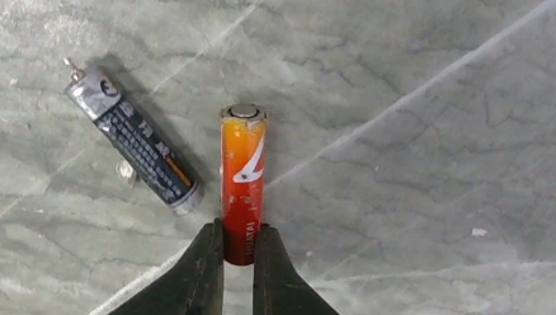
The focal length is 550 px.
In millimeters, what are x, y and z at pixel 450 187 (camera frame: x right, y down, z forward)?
(46, 8, 149)

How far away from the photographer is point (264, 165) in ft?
0.472

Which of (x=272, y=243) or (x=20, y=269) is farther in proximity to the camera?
(x=20, y=269)

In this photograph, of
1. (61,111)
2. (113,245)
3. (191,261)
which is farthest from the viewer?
(113,245)

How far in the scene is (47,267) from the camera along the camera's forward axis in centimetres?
15.8

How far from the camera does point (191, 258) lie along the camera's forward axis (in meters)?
0.115

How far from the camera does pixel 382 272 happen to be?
0.164m

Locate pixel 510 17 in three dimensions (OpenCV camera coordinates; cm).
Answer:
(5.3, -3.2, 12.6)

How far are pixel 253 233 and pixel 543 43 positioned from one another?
83 millimetres

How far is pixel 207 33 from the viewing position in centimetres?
12.6

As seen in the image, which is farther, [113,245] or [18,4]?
[113,245]

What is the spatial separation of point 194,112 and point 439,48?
0.197 feet

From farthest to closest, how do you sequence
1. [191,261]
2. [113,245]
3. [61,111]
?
[113,245] → [61,111] → [191,261]

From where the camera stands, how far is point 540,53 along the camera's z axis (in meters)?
0.131

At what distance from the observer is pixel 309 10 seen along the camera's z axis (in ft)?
0.407

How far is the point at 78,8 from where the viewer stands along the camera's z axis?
0.399 feet

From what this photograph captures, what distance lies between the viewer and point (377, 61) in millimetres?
131

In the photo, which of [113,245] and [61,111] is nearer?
[61,111]

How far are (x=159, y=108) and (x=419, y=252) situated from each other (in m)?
0.084

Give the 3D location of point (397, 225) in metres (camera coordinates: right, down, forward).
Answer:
(0.033, 0.019, 0.155)

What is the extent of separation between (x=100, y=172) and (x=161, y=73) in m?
0.033

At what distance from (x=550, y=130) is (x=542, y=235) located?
0.034 m
